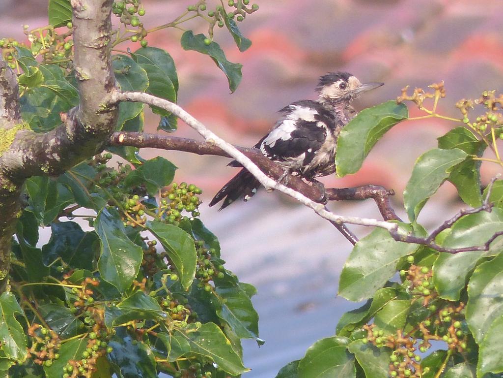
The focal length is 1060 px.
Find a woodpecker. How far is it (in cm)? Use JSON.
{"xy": [302, 135], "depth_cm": 101.9}
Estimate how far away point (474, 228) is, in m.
0.624
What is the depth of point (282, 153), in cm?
102.2
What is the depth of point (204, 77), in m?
1.068
